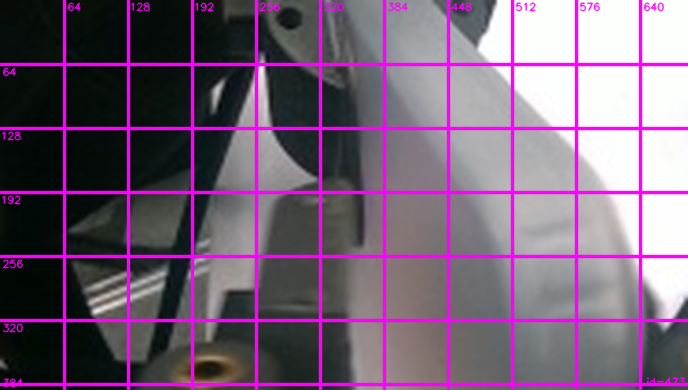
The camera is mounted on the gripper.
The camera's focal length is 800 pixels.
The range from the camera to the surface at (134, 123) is 29.7 cm.
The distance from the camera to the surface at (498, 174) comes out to 7.8 cm.
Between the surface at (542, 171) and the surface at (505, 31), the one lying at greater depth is the surface at (505, 31).
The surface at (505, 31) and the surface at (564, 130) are 8.3 cm apart.
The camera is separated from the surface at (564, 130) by 31.4 cm.
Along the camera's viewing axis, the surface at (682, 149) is 28.3 cm out.
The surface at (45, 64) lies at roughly 27.6 cm from the camera.
